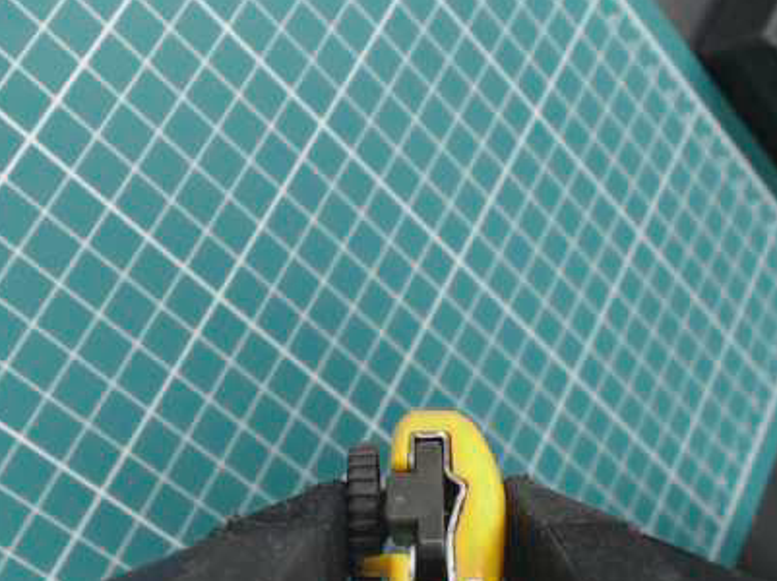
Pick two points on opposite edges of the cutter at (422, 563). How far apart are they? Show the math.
Physical size ≈ 1.6 cm
Endpoints: (363, 561), (502, 567)
Size in the image = sqrt((502 - 363)^2 + (567 - 561)^2) = 139 px
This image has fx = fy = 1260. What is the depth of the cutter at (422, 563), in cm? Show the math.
Depth = focal length * physical size / size in the image = 1260 * 1.6 / 139 = 14.5 cm
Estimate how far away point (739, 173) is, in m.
0.375
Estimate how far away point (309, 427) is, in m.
0.279
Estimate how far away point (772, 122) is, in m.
0.380
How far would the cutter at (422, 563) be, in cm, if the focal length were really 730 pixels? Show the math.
Depth = focal length * physical size / size in the image = 730 * 1.6 / 139 = 8.4 cm
